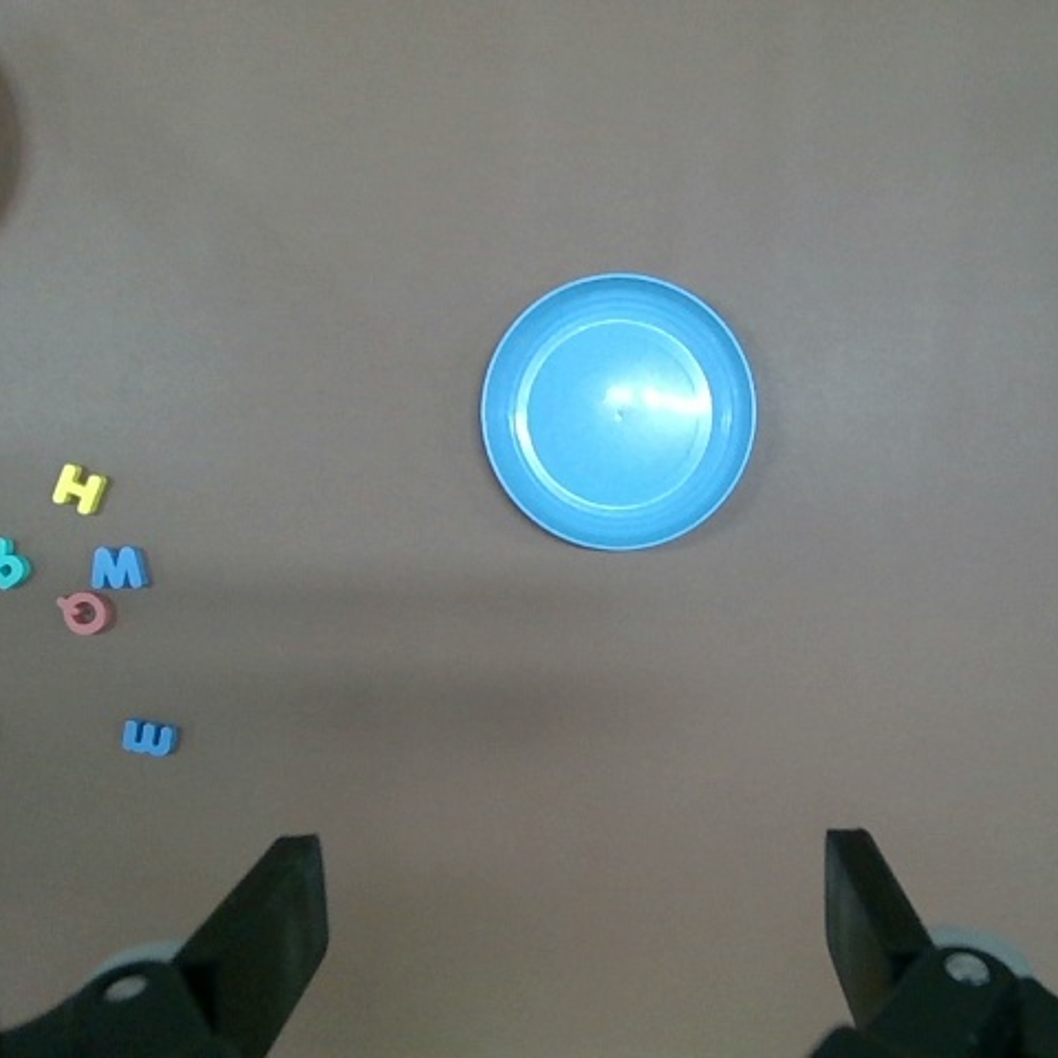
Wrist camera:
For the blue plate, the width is 19.8 cm.
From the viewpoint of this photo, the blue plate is 63.5 cm away.
